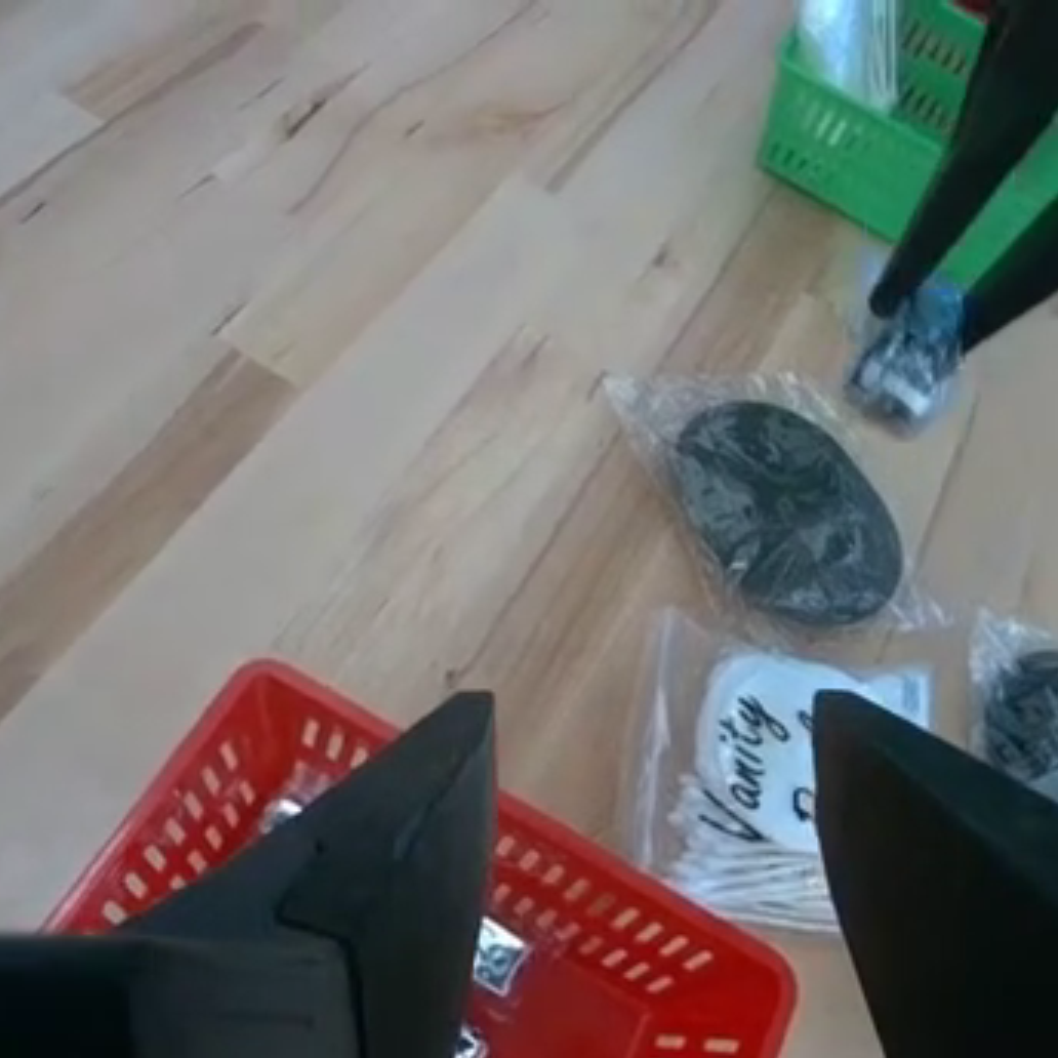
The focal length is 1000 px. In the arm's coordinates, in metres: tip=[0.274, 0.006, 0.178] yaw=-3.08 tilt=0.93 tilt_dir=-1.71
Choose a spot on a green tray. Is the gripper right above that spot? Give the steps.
Green tray: at (856, 155)
Spot straight below the gripper: (443, 997)
Error right in the image ≈ 0.150 m
Error up in the image ≈ 0.336 m
Image right, in the arm's axes = (cos(yaw), sin(yaw)) = (cos(-3.08), sin(-3.08)) = (-0.998, -0.062)
Image up, in the arm's axes = (-sin(yaw), cos(yaw)) = (0.062, -0.998)
Move = error right × image right + error up × image up = 0.150 × (-0.998, -0.062) + 0.336 × (0.062, -0.998) = (-0.129, -0.345) m
Goal = tip + move = (0.274, 0.006) + (-0.129, -0.345) = (0.145, -0.339) m
Length of the move = √((-0.129)² + (-0.345)²) = 0.368 m
Lined up (within 0.02 m)? 0.368 ≥ 0.02, so no
